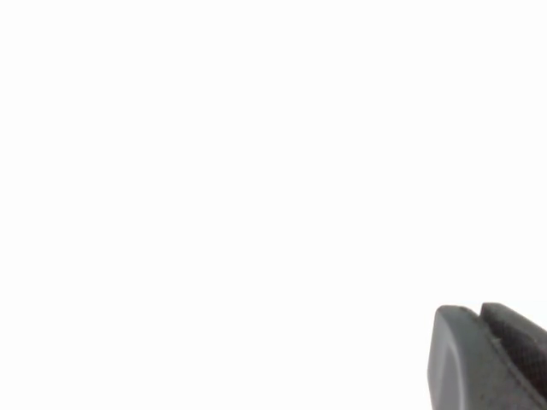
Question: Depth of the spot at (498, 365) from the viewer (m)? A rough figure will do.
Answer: Around 0.09 metres.

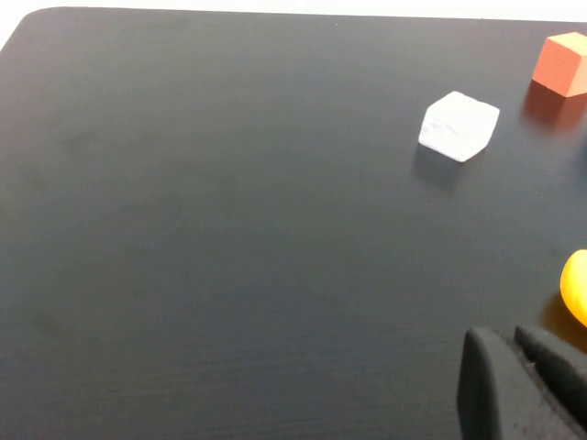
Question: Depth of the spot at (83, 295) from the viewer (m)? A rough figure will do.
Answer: Around 0.26 metres.

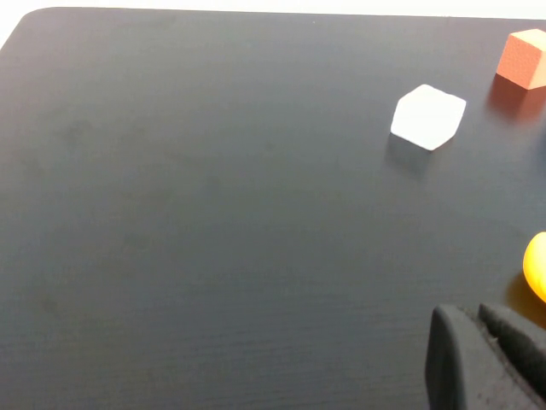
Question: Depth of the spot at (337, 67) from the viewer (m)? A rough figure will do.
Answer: Around 0.47 metres.

